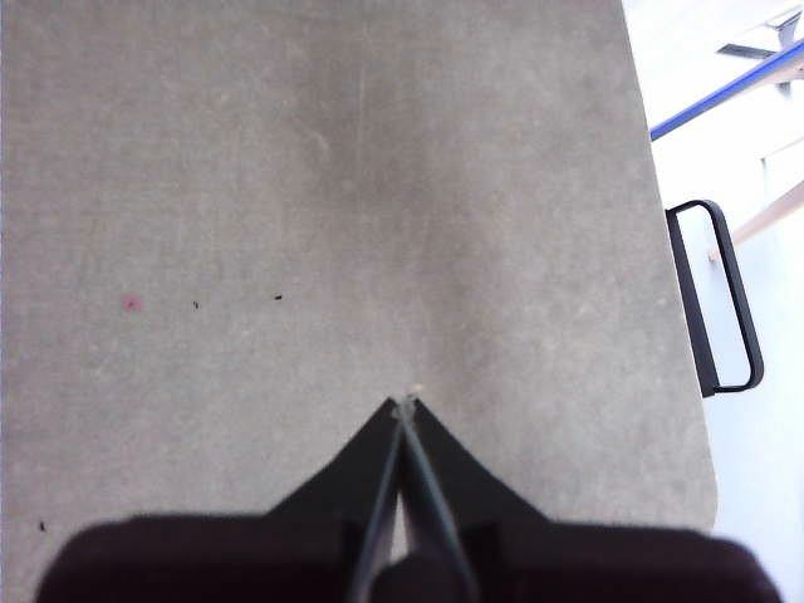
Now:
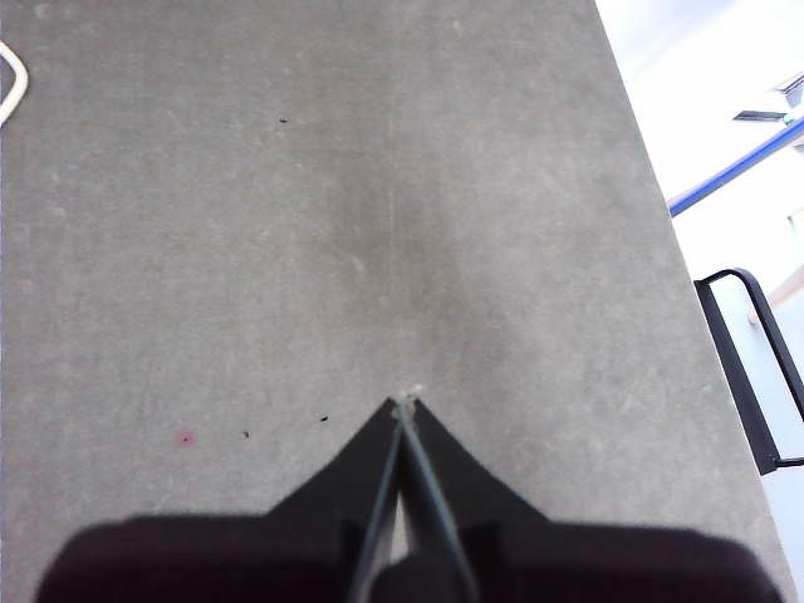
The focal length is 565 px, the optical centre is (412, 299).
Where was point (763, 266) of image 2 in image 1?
[729, 206]
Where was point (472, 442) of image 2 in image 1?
[428, 333]
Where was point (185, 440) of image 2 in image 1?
[130, 305]
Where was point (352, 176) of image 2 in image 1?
[321, 46]
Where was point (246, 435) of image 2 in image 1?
[197, 306]
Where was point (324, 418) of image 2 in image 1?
[279, 297]
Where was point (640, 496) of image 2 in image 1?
[583, 396]
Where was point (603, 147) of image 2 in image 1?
[590, 47]
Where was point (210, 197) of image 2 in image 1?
[164, 52]
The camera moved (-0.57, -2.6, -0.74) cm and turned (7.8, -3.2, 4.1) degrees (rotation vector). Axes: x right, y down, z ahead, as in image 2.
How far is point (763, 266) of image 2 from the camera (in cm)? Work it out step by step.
In image 1: (729, 206)
Lens distortion: small
Corrected for the turn = (729, 206) rotated by (-7.8, 3.2, -4.1) degrees = (761, 258)
Disparity in y = 258 - 266 = -8 px, too small to triangulate
Depth: about 176.0 cm
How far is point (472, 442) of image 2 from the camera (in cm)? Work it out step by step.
In image 1: (428, 333)
Lens distortion: small
Corrected for the turn = (428, 333) rotated by (-7.8, 3.2, -4.1) degrees = (465, 409)
Disparity in y = 409 - 442 = -33 px
Pixels from centre = 409 - 299 = 110 px
Depth = (focal length * move down - pixels from centre * move ahead) / disparity = (565 * (-2.6) - 110 * (-0.74)) / (-33) = (-1469 - (-81.4)) / (-33) = -1387.6 / (-33) = 42.0 cm
